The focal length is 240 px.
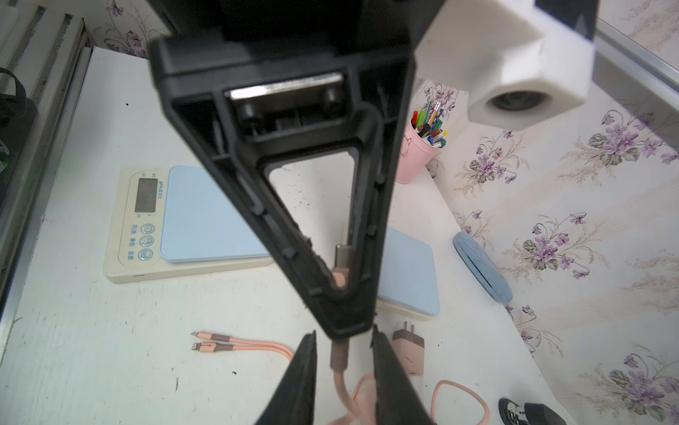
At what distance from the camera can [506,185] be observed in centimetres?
54.2

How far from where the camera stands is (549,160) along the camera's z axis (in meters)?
0.481

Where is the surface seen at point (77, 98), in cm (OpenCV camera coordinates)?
(-37.7, -14.9, 33.8)

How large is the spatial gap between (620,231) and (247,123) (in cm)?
60.8

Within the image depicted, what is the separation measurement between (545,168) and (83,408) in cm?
73.1

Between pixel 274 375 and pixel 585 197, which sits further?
pixel 585 197

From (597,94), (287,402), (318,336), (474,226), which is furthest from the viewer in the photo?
(474,226)

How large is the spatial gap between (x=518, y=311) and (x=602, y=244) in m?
0.195

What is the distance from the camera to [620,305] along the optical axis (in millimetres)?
404

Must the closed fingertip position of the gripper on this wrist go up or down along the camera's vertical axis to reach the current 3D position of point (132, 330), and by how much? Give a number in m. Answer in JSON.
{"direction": "down", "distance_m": 0.059}

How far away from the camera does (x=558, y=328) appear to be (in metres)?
0.468

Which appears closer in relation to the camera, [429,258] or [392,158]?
[392,158]

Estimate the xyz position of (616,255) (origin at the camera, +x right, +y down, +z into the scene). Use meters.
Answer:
(0.472, 0.071, 0.408)

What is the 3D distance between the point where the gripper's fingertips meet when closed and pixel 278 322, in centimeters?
23.0

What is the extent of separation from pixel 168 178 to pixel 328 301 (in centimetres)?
31.1

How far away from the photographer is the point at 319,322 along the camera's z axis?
76 mm

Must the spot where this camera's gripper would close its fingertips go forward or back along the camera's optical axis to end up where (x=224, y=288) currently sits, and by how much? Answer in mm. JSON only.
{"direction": "forward", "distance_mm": 194}

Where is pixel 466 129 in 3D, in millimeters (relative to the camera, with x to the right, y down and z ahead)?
(322, -196, 613)

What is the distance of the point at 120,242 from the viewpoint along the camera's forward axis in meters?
0.250

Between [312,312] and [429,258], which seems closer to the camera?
[312,312]

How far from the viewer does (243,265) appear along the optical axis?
30.3cm

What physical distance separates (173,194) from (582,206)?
0.669 meters

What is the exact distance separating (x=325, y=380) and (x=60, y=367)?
0.805ft

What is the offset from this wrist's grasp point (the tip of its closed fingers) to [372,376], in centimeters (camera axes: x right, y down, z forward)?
(3.9, 15.2, 21.8)

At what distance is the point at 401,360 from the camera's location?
31.7 cm

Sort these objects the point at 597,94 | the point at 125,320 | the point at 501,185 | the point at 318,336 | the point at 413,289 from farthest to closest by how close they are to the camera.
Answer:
the point at 501,185 > the point at 597,94 > the point at 413,289 > the point at 318,336 > the point at 125,320

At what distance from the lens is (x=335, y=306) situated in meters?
0.076
